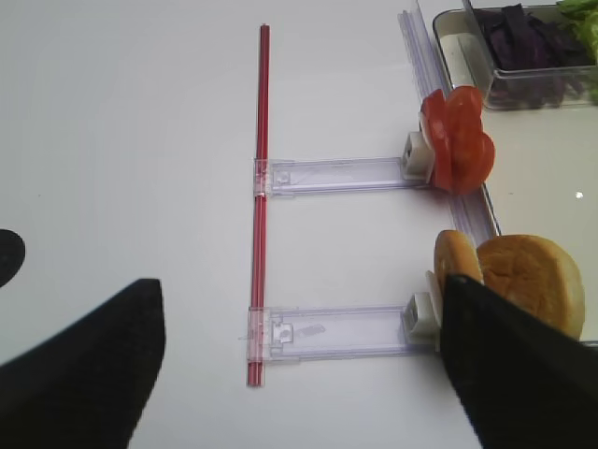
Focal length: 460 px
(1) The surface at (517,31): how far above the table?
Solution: 43 mm
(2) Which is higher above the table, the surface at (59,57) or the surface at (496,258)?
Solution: the surface at (496,258)
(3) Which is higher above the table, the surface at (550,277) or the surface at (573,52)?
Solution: the surface at (550,277)
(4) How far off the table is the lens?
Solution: 331 mm
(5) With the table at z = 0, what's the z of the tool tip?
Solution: 215 mm
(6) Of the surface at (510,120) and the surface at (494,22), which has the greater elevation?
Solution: the surface at (494,22)
